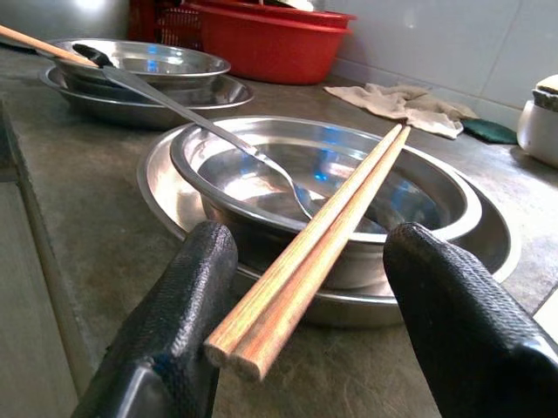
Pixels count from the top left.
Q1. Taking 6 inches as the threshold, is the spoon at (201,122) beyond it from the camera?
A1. yes

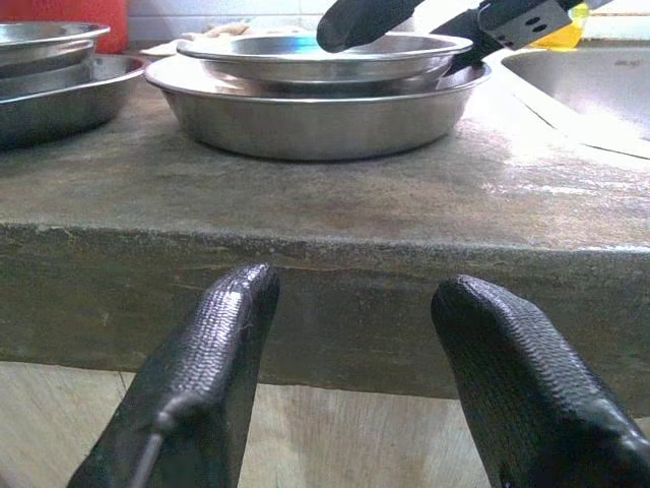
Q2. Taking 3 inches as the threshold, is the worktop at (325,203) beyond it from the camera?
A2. yes

